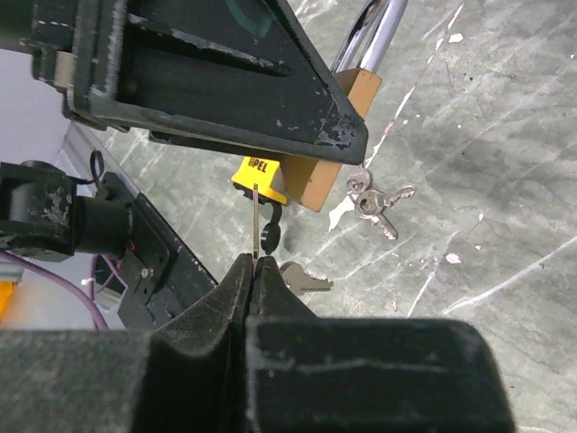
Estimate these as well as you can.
The distance from the camera to the surface at (x=556, y=31) exceeds that to the surface at (x=2, y=21) by 10.3 centimetres.
The distance from the camera to the surface at (x=449, y=24) is 26.2 centimetres.
When the surface at (x=459, y=73) and the surface at (x=350, y=66) are compared by distance to the camera, the closer is the surface at (x=350, y=66).
Given the surface at (x=460, y=27) and the surface at (x=126, y=280), the farther one from the lens is the surface at (x=126, y=280).
From the surface at (x=449, y=24) to the surface at (x=460, y=27) it is 0.9 centimetres.
As the crow flies, the surface at (x=556, y=31) to the surface at (x=459, y=73) is 5.2 centimetres.
